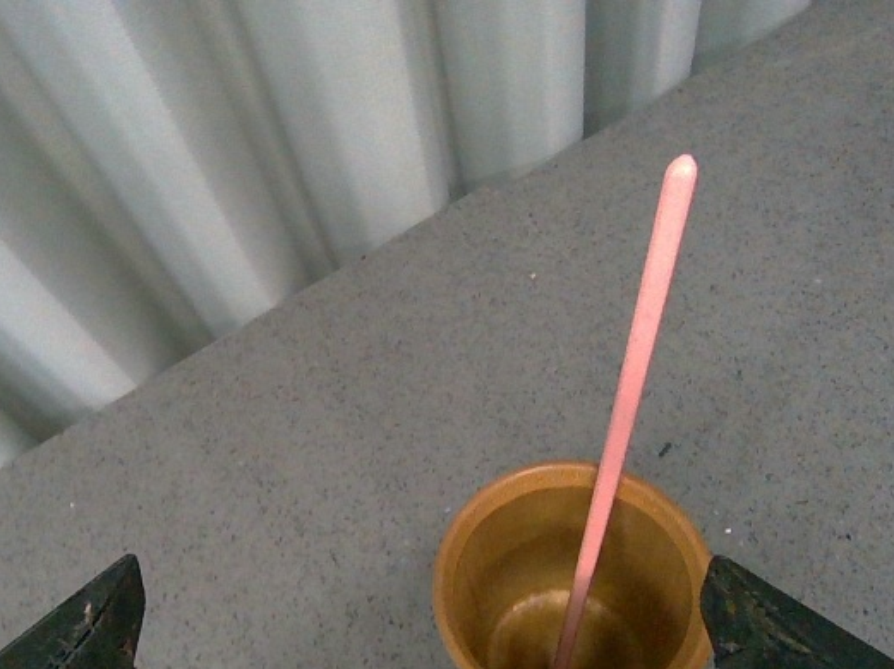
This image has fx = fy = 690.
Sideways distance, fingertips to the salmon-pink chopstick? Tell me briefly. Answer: Looks like 7.2 cm right.
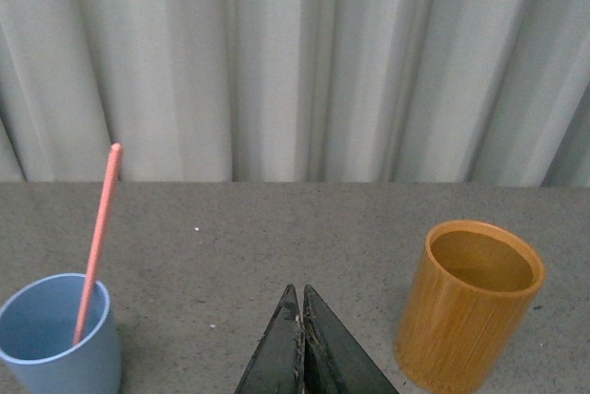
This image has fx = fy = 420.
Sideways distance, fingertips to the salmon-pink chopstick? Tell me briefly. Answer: Looks like 13.0 cm left.
